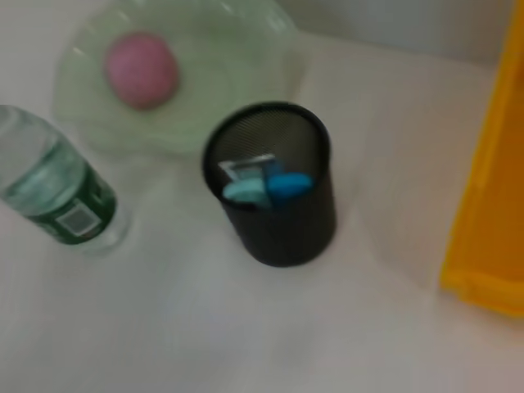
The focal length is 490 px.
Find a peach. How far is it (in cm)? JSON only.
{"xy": [141, 69], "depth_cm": 43.9}
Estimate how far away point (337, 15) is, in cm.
45.9
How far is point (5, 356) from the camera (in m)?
0.388
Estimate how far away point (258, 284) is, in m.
0.378
